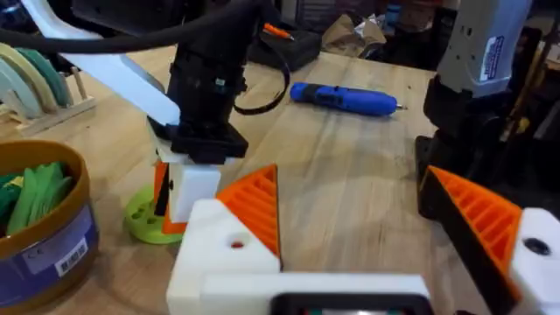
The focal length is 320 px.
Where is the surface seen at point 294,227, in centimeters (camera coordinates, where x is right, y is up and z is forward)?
(2.0, -7.8, 37.5)

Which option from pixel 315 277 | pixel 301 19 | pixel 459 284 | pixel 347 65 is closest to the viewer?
pixel 315 277

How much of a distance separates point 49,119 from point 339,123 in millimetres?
481

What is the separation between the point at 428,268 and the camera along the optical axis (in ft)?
1.13

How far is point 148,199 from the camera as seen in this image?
367 mm

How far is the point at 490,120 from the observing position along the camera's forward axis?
36.4 centimetres

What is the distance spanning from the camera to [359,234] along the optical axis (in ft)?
1.23

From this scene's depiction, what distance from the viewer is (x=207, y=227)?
0.14 metres

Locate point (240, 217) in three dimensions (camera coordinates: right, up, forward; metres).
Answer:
(-0.017, -0.026, 0.144)

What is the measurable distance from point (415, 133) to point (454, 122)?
20.6 centimetres

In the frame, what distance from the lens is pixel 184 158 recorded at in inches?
10.17

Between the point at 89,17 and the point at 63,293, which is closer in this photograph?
the point at 89,17

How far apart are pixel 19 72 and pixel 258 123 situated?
1.170 feet

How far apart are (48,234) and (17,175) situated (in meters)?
0.12

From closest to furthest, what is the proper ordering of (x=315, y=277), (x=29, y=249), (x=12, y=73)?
(x=315, y=277), (x=29, y=249), (x=12, y=73)

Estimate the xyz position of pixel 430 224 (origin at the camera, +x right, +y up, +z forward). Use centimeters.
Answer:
(19.1, -7.9, 39.7)

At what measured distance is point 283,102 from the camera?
64.0 centimetres

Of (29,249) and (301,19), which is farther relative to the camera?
(301,19)

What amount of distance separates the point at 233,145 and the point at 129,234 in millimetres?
180

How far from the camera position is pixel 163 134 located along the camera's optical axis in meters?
0.26

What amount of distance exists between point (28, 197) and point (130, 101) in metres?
0.13

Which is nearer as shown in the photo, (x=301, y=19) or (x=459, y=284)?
(x=459, y=284)

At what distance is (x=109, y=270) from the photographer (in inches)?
12.24
